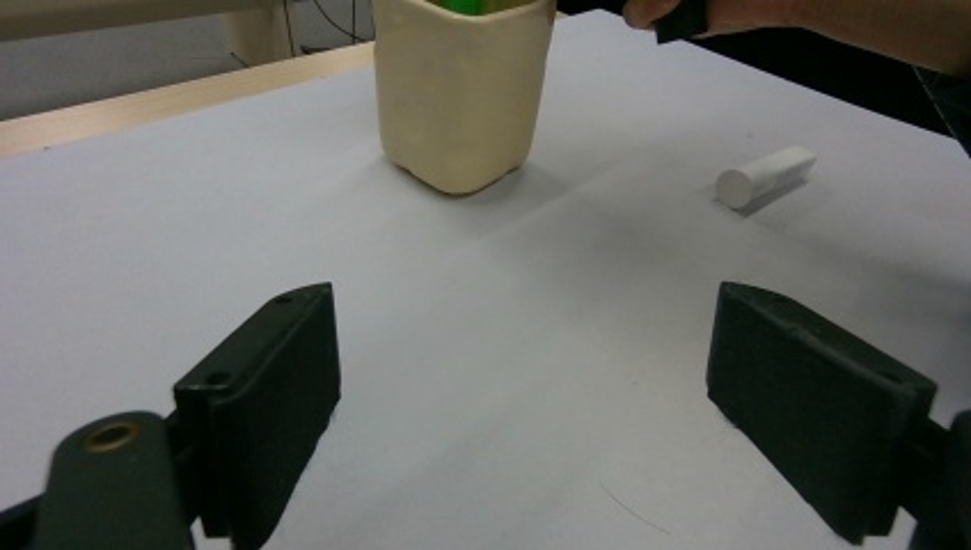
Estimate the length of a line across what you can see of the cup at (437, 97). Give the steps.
Physical size: about 9.7 cm
Opposite edges: (379, 97), (539, 97)
Size in pixels = 539 - 379 = 160 px
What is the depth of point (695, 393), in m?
0.23
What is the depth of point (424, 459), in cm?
19.3
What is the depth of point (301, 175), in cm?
32.0
